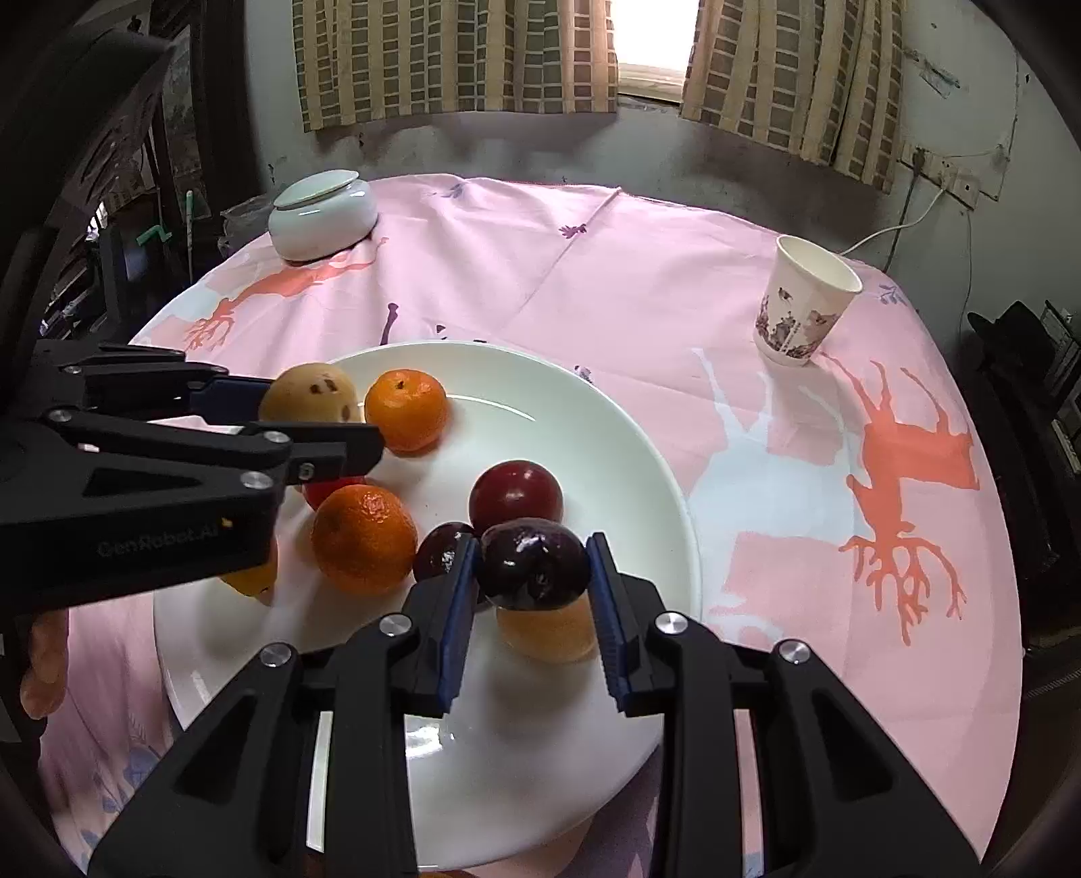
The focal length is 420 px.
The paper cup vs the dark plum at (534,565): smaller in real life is the dark plum.
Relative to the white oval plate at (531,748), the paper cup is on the right in the image.
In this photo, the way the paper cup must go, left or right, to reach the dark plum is left.
